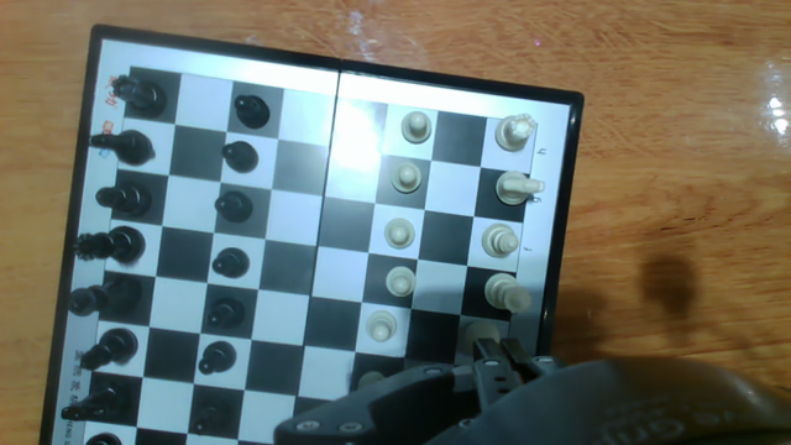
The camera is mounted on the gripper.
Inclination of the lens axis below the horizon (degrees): 89
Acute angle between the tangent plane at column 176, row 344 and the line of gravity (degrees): 88
